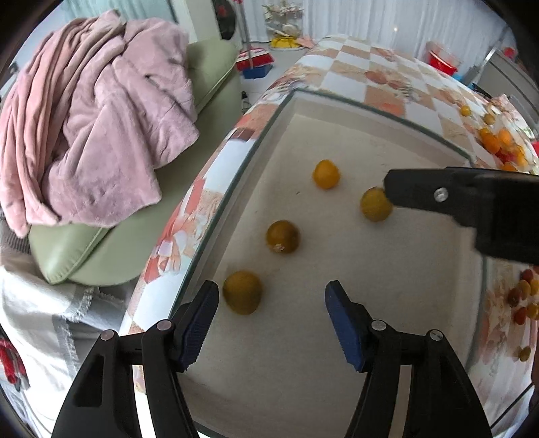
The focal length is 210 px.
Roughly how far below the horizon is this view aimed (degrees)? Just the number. 66
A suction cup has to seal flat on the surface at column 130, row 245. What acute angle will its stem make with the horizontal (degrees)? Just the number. 4
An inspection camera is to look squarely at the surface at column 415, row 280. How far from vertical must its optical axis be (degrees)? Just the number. 1
